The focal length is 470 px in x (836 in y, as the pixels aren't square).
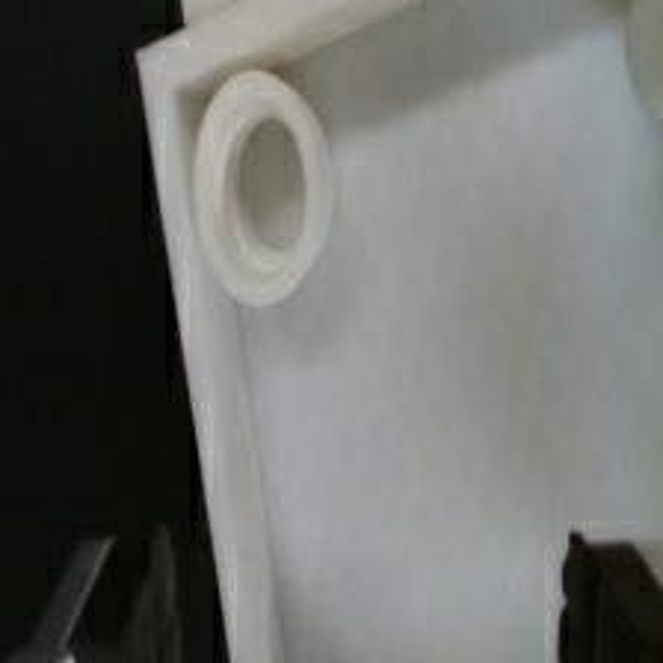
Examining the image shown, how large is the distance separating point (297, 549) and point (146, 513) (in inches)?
2.09

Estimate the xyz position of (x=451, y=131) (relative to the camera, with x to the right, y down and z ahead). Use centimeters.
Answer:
(3.3, -3.1, 13.2)

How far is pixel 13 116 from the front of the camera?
0.152 m

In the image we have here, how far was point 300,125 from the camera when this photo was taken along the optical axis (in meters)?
0.114

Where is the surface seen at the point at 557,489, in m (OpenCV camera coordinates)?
(0.066, 0.028, 0.140)

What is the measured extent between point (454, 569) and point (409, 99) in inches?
3.24

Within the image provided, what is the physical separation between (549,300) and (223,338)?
0.307 ft

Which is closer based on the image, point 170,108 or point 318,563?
point 170,108

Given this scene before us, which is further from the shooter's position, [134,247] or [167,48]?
[134,247]

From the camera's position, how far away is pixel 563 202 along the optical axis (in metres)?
0.131

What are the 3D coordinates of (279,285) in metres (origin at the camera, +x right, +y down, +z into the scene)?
(-0.014, -0.006, 0.118)

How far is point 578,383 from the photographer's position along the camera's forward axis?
0.447ft

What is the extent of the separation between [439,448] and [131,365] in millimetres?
101

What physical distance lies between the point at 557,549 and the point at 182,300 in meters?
0.117

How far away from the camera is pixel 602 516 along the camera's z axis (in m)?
0.140

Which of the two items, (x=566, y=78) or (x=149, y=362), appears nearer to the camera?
(x=566, y=78)

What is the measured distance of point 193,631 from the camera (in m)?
0.163

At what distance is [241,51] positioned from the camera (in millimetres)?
115

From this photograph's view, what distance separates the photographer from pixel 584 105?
5.01 inches

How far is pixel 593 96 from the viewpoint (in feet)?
0.416

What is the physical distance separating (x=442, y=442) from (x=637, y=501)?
57mm
